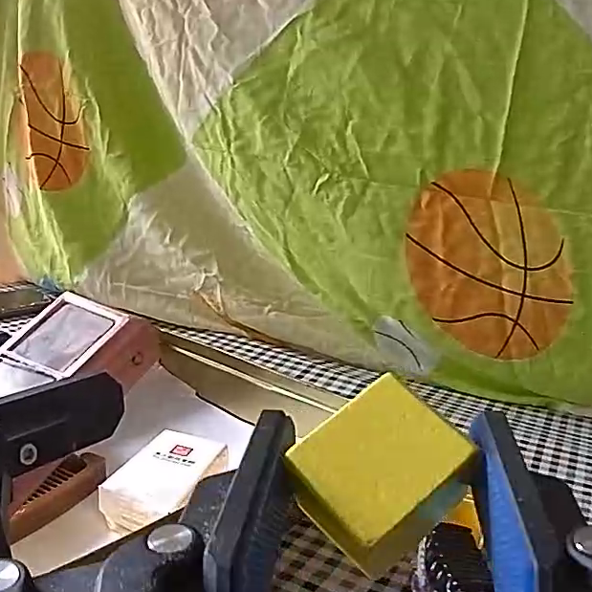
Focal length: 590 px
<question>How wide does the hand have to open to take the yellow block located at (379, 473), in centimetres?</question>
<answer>roughly 3.0 cm</answer>
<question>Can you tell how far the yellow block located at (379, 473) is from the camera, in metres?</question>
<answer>0.101 m or so.</answer>
